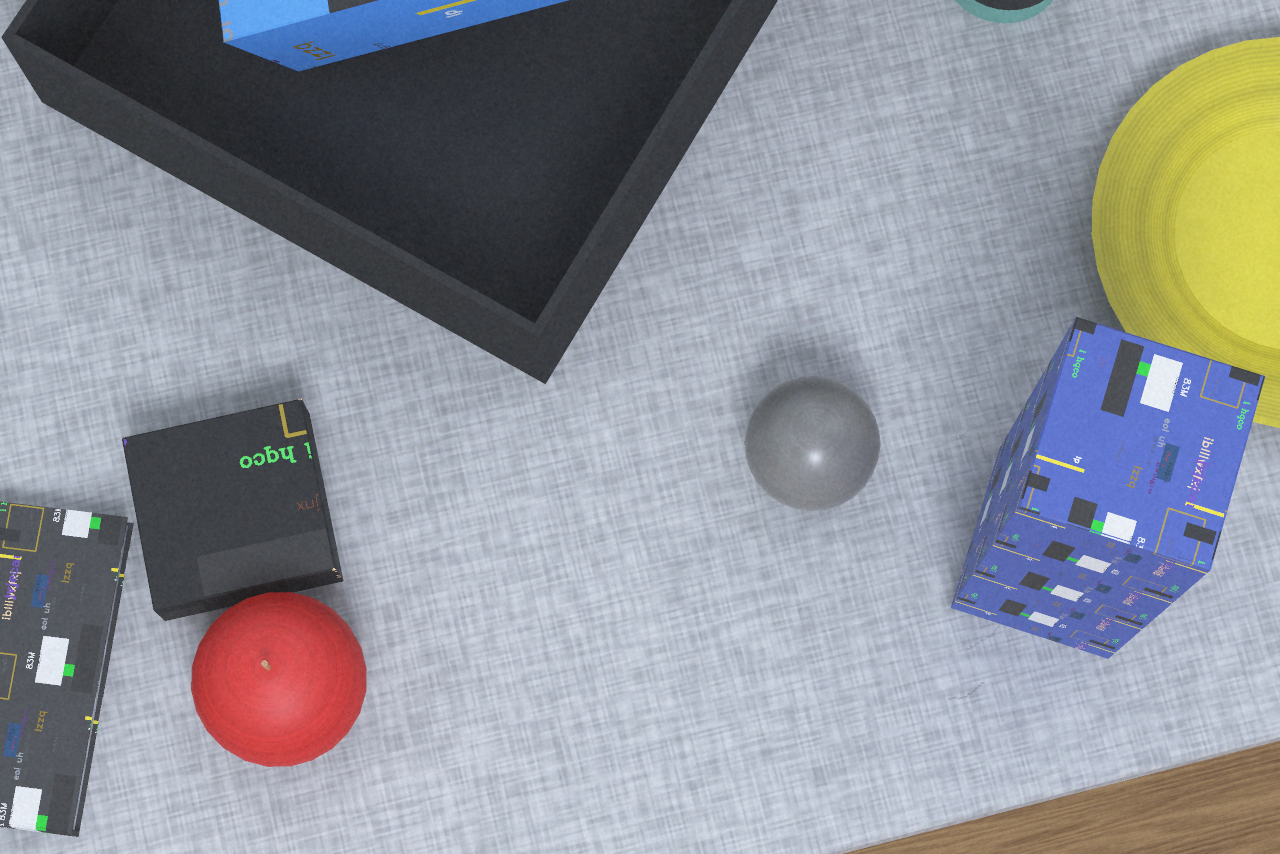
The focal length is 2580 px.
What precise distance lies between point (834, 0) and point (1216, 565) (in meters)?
0.302

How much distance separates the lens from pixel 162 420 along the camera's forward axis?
111.2 centimetres

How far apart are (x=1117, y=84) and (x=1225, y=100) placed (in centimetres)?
4.8

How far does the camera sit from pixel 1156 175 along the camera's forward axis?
1.127 meters

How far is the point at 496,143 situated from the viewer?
113.9 centimetres

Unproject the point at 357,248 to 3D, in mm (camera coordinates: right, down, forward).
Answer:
(-118, -74, 1073)

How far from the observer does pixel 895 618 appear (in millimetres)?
1091

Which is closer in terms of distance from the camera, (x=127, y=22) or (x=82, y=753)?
(x=82, y=753)

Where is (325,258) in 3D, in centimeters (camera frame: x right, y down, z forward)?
(-13.7, -7.3, 112.4)

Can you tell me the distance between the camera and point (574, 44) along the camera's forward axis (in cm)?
115.0

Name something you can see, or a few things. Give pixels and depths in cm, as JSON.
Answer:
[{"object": "ball", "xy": [812, 443], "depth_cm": 105.1}]

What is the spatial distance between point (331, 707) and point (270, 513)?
3.67 inches

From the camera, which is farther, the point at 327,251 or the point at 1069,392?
the point at 327,251

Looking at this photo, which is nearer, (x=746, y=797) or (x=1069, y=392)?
(x=1069, y=392)

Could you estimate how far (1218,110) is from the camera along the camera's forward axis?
1.134 m

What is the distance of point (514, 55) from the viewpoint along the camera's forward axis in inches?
45.22

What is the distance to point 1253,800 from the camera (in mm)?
1863

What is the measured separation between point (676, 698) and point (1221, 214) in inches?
12.60
